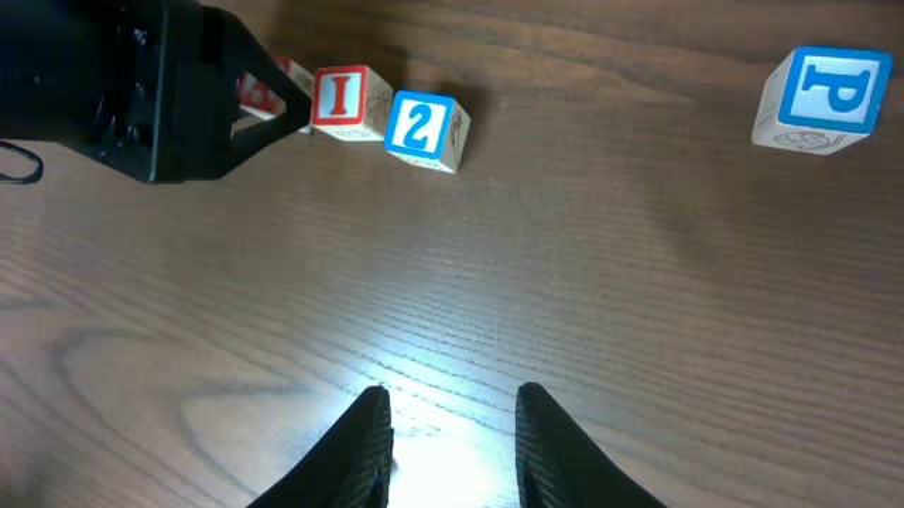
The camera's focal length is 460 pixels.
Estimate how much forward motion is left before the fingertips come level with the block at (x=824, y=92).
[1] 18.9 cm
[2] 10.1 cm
[2] 10.1 cm
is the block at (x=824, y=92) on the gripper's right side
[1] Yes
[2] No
[1] Yes
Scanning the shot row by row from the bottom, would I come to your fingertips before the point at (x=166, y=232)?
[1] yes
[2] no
[1] yes
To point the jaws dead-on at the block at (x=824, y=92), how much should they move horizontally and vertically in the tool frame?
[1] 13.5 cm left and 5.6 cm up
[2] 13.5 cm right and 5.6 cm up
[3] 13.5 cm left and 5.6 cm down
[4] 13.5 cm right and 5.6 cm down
[2] 13.5 cm right and 5.6 cm up
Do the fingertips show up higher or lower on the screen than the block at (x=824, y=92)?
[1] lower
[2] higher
[1] lower
